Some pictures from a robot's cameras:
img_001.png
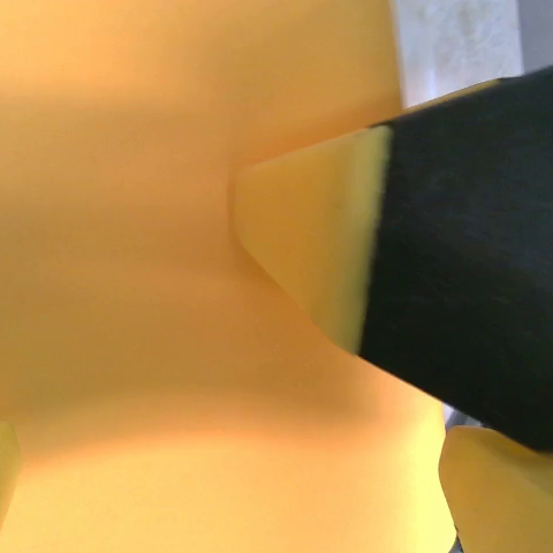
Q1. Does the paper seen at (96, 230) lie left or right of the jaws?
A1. Should be left.

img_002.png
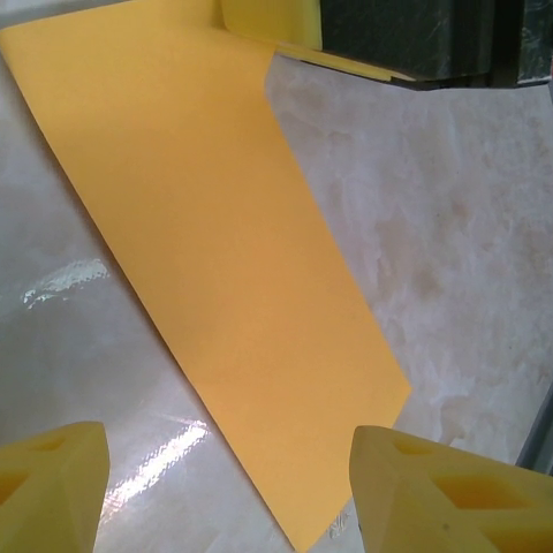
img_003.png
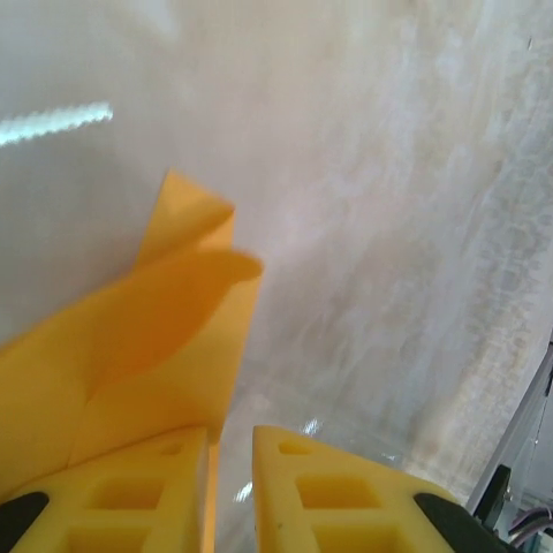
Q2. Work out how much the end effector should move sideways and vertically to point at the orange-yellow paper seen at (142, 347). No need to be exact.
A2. 0.01 m left and 0.03 m up.

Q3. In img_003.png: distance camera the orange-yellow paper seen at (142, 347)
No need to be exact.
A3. Maybe 0.07 m.

